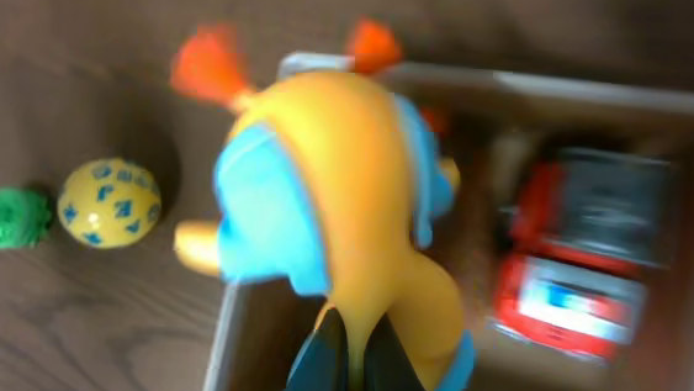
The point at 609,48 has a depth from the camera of 24.3cm.
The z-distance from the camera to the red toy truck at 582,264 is 17.8cm.
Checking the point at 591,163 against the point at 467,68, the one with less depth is the point at 591,163.
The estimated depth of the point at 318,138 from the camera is 8.8cm.
